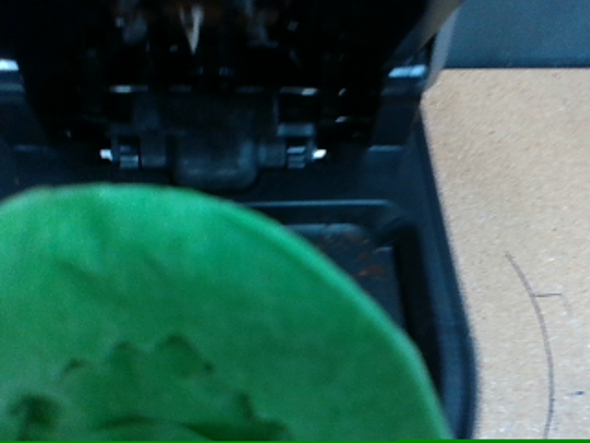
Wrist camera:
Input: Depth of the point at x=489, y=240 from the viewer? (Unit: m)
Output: Approx. 0.451 m
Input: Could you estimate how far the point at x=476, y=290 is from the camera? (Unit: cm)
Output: Approx. 43.0 cm
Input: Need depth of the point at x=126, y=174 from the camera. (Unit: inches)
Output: Approx. 5.7 in
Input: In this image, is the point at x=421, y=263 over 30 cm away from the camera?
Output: Nope
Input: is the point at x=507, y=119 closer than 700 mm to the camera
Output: Yep
